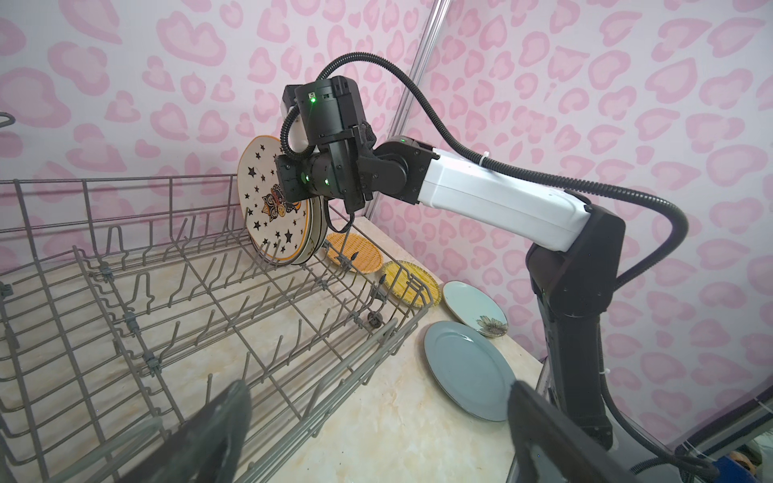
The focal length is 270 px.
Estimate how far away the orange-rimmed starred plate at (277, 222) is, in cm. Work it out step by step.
Physical size ≈ 22.2 cm
Edge pixels: (245, 149), (297, 256)
Apparent size = sqrt((297 - 245)^2 + (256 - 149)^2) = 119 px
Distance = focal length * physical size / apparent size = 270 * 22.2 / 119 = 50.4 cm
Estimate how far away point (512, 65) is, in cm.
70.8
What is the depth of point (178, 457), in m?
0.063
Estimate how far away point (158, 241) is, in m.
0.582
